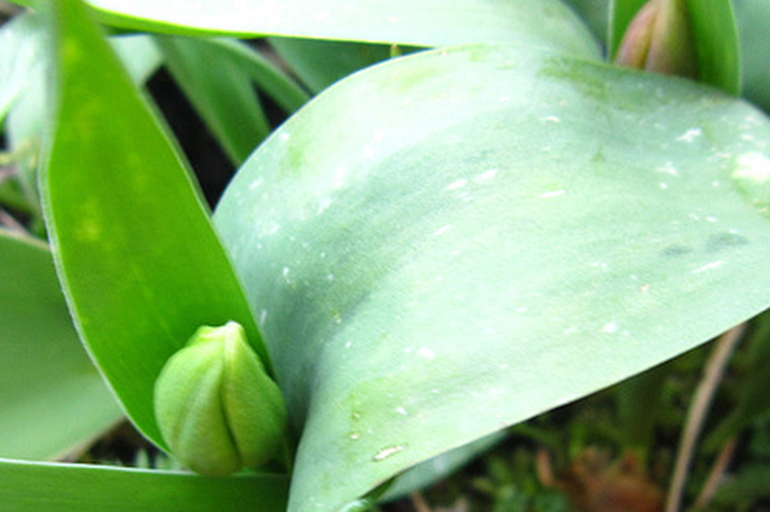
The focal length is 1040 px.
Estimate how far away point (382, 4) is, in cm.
18.0
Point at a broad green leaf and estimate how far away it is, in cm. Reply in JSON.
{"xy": [126, 221], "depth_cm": 15.3}
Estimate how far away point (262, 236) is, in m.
0.177
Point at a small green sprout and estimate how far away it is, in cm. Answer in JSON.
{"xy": [219, 404], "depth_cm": 16.4}
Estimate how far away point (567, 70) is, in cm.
16.9
